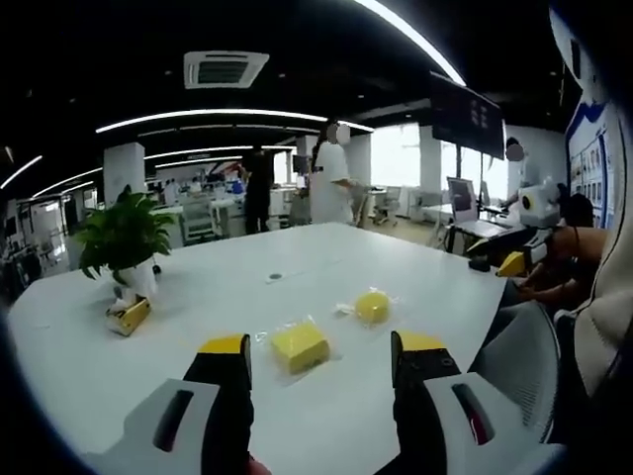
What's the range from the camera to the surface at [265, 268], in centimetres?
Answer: About 74.1 cm
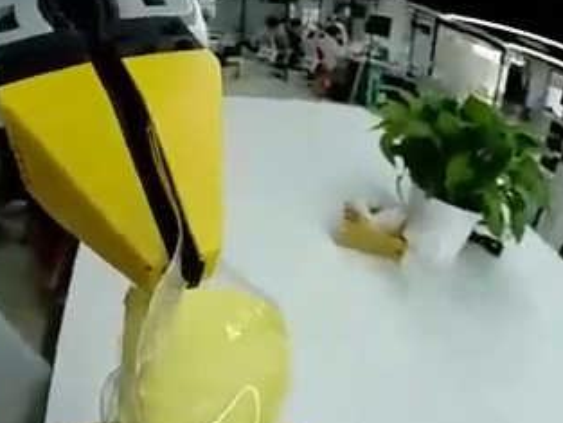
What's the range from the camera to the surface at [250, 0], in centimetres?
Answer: About 533.3 cm
